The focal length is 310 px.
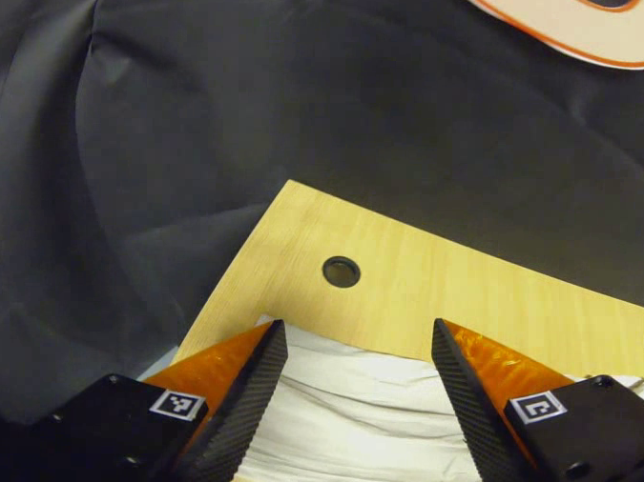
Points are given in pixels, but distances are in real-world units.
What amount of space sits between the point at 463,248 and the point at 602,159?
0.341 meters

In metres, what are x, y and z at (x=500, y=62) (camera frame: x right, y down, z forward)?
(0.189, -0.217, 0.233)

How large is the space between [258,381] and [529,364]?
0.108 metres

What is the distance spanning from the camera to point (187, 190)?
1.593 feet

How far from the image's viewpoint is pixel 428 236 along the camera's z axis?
562 millimetres

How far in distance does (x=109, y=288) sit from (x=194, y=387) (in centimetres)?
58.0

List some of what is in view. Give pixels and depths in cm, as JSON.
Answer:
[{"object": "white trousers", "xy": [361, 422], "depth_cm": 32.5}, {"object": "wooden table", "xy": [475, 297], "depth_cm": 48.8}]

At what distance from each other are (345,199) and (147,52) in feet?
1.433

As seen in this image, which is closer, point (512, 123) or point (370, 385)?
point (512, 123)

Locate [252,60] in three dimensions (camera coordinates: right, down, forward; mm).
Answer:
(-98, -257, 320)

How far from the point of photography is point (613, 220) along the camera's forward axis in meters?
0.326

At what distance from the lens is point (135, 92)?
309 millimetres

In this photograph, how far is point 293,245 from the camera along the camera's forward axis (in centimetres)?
49.8

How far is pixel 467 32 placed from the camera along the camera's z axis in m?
0.221

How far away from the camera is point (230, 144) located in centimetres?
45.1

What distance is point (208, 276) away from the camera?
2.140ft

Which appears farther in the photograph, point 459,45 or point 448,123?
point 448,123

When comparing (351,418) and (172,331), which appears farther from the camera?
(172,331)
